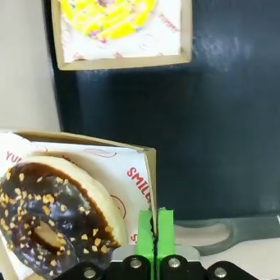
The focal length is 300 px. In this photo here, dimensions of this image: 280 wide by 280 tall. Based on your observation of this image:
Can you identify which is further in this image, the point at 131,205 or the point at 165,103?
the point at 165,103

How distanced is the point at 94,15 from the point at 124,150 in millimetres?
181

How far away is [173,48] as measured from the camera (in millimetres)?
286

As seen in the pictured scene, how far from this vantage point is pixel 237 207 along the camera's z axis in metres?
0.350

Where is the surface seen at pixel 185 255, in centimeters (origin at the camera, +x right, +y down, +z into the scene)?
(1.8, 4.7, 11.4)

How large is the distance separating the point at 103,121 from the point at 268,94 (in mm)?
185

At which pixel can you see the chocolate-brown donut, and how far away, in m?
(46,211), 0.139 m

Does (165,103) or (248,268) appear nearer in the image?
(165,103)

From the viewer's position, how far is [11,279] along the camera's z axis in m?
0.186

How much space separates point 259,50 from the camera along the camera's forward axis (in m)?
0.286

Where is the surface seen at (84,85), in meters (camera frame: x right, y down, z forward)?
(-0.062, -0.060, 0.322)

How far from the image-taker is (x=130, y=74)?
312mm

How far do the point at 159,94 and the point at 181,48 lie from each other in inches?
2.29

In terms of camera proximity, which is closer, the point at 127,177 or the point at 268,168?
the point at 127,177

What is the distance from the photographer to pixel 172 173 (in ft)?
1.132

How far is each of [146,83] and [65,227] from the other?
0.208 m

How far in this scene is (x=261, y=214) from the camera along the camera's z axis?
1.147ft

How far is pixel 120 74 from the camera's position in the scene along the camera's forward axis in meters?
0.314
